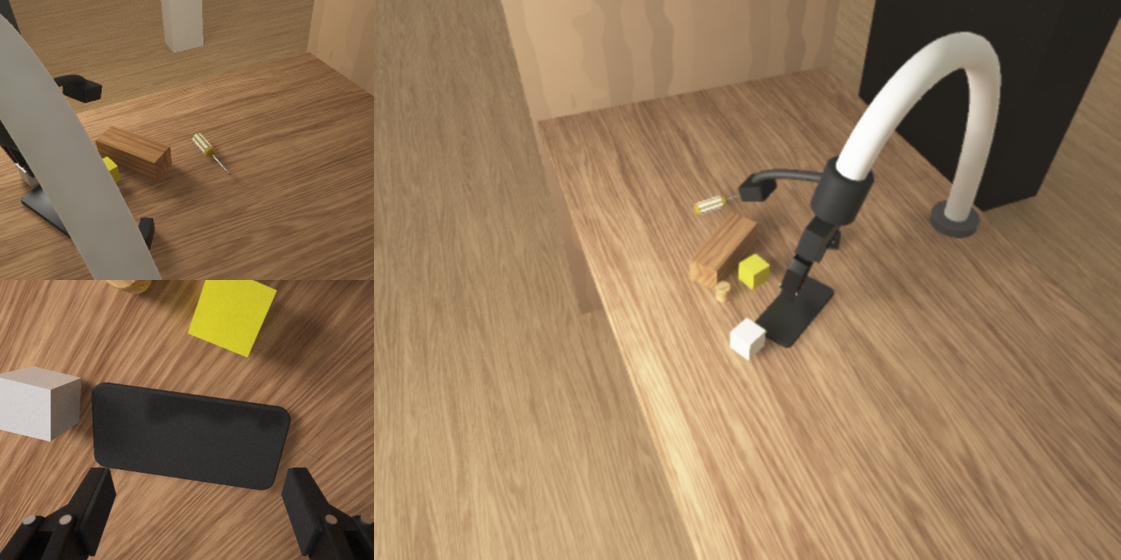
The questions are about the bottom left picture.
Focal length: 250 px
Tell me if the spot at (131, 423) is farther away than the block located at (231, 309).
yes
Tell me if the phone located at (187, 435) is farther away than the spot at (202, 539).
no
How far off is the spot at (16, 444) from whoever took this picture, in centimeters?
The camera is 23 cm from the spot at (16, 444).
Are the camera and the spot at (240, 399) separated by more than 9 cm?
yes
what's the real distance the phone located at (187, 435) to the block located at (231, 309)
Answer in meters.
Roughly 0.10 m in a straight line.
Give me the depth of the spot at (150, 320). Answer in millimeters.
About 176 mm.
